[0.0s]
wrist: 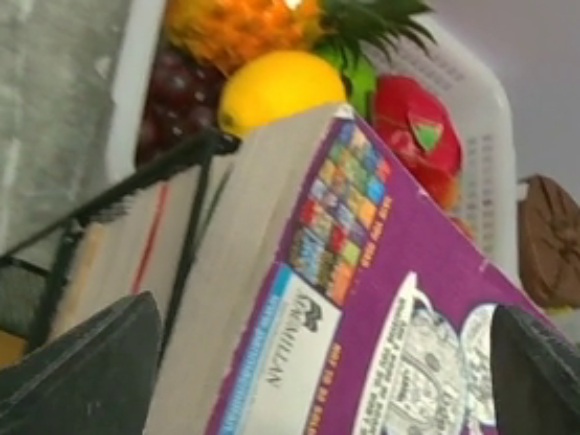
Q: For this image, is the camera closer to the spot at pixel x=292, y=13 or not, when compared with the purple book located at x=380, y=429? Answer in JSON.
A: {"value": false}
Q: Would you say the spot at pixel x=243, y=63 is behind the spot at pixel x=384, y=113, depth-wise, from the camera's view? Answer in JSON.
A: {"value": false}
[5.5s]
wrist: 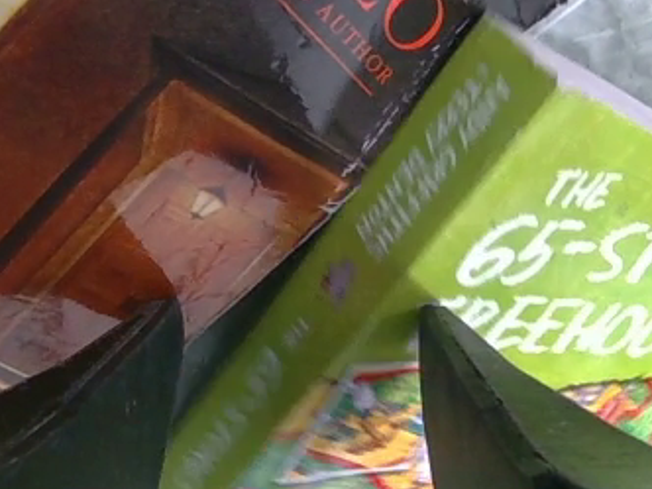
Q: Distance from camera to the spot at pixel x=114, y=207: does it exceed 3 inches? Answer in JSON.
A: {"value": true}
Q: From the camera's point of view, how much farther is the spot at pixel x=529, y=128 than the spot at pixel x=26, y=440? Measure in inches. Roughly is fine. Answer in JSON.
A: {"value_in": 2}
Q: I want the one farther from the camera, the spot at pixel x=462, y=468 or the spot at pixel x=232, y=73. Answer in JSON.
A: {"value": "spot at pixel x=232, y=73"}
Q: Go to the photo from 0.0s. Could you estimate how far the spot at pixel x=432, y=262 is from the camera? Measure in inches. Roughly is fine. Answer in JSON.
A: {"value_in": 11}
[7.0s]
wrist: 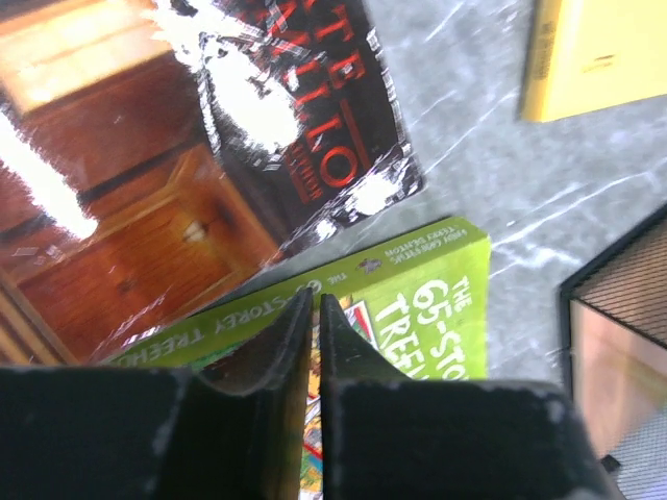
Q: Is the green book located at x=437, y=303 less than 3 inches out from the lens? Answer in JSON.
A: {"value": false}
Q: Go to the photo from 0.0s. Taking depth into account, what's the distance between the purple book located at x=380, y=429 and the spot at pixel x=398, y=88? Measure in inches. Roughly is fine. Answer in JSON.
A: {"value_in": 17}
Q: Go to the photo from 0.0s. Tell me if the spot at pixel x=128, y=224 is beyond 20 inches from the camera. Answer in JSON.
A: {"value": false}
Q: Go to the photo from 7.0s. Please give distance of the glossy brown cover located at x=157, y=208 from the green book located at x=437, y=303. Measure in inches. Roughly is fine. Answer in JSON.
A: {"value_in": 5}
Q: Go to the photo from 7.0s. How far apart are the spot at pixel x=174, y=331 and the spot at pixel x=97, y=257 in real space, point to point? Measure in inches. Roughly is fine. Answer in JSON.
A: {"value_in": 2}
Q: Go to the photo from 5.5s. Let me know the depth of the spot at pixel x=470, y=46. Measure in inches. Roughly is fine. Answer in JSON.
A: {"value_in": 5}
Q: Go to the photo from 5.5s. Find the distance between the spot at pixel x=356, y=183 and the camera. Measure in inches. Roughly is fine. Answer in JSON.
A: {"value_in": 6}
